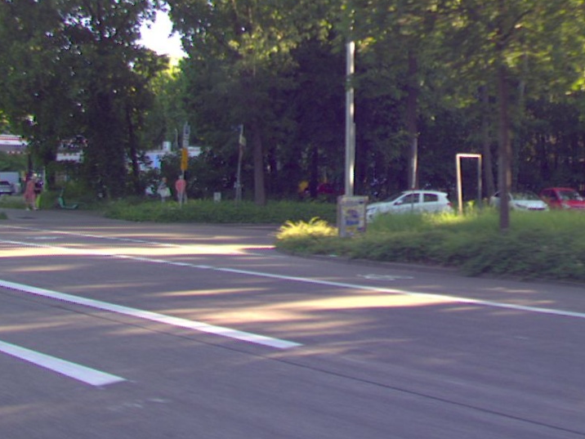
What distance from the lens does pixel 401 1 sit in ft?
48.4

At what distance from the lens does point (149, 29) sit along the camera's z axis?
39.1m

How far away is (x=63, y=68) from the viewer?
38.4m

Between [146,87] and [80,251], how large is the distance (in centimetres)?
2213

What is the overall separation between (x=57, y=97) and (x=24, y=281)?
1361 inches

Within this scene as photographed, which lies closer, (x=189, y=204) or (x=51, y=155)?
(x=189, y=204)

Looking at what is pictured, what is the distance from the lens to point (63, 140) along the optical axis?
153ft

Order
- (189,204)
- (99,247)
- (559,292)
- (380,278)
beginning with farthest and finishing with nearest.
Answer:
(189,204) > (99,247) > (380,278) > (559,292)

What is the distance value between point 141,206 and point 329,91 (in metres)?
11.1

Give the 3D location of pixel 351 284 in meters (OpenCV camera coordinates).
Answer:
(0.94, 0.96, 12.64)

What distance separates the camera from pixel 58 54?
125ft

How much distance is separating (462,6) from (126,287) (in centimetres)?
795

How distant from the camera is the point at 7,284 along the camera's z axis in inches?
488

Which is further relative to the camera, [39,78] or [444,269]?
[39,78]

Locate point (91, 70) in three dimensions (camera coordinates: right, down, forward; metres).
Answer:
(-9.08, -6.62, 38.14)

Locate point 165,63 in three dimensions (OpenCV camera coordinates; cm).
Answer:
(-711, -865, 4684)

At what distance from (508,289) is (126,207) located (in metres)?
32.2

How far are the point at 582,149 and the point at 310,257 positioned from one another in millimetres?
33115

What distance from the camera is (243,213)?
1390 inches

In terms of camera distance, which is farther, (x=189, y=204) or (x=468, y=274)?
(x=189, y=204)

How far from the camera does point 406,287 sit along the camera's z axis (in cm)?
1228

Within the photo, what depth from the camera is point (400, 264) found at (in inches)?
607

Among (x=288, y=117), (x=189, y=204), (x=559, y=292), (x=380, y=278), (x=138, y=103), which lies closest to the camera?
(x=559, y=292)
